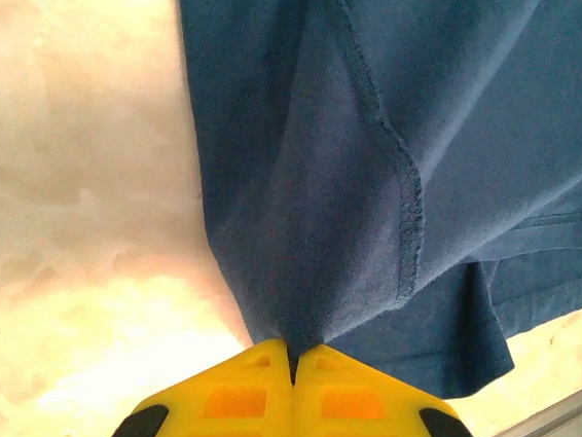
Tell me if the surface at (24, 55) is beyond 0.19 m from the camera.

no

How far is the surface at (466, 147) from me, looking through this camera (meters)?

Depth: 0.187 m.

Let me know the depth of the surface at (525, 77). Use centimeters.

Estimated at 21.0 cm.

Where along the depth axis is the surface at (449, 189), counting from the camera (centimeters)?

About 17.8 cm from the camera.

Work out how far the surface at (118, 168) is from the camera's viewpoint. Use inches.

6.0 in.

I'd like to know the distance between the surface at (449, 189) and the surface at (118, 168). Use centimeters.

Somewhere around 13.8 cm.

